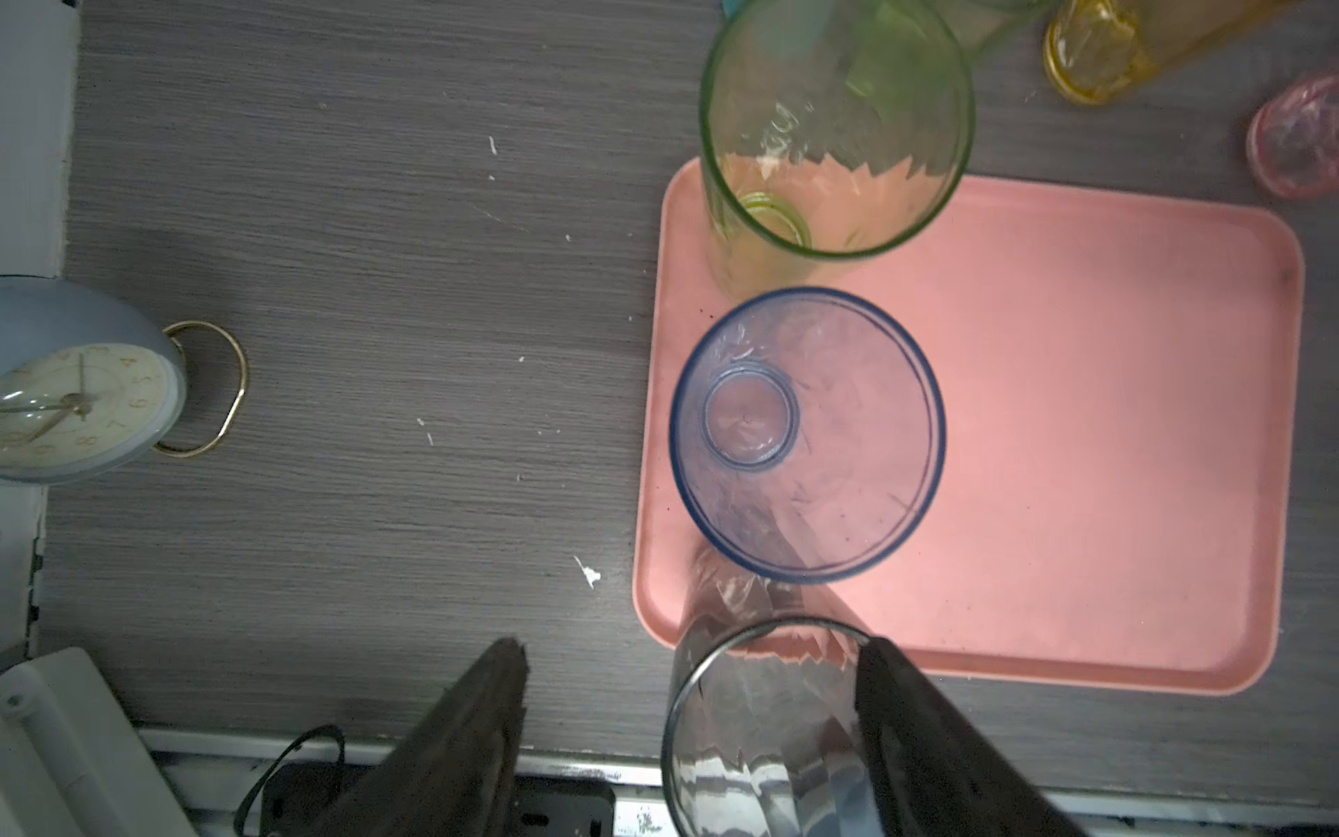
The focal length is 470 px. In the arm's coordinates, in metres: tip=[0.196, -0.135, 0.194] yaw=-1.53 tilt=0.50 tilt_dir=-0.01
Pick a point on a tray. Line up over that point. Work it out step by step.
Tray: pixel (1099, 315)
Where the gripper would land: (671, 505)
Offset right in the picture ≈ 0.262 m
Offset up in the picture ≈ 0.105 m
Picture right, in the arm's axes = (cos(yaw), sin(yaw)) = (cos(-1.53), sin(-1.53)) = (0.041, -0.999)
Picture up, in the arm's axes = (-sin(yaw), cos(yaw)) = (0.999, 0.041)
Move = offset right × picture right + offset up × picture up = 0.262 × (0.041, -0.999) + 0.105 × (0.999, 0.041) = (0.116, -0.257) m
Goal = tip + move = (0.196, -0.135) + (0.116, -0.257) = (0.312, -0.392) m
Distance to move = √(0.116² + (-0.257)²) = 0.282 m
Lined up before moving (within 0.02 m)? 0.282 ≥ 0.02, so no
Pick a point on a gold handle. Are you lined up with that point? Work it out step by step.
Gold handle: pixel (169, 451)
Where the gripper would land: (671, 505)
Offset right in the picture ≈ -0.293 m
Offset up in the picture ≈ 0.032 m
Picture right, in the arm's axes = (cos(yaw), sin(yaw)) = (cos(-1.53), sin(-1.53)) = (0.041, -0.999)
Picture up, in the arm's axes = (-sin(yaw), cos(yaw)) = (0.999, 0.041)
Move = offset right × picture right + offset up × picture up = -0.293 × (0.041, -0.999) + 0.032 × (0.999, 0.041) = (0.020, 0.294) m
Goal = tip + move = (0.196, -0.135) + (0.020, 0.294) = (0.216, 0.159) m
Distance to move = √(0.020² + 0.294²) = 0.295 m
Lined up (within 0.02 m)? 0.295 ≥ 0.02, so no
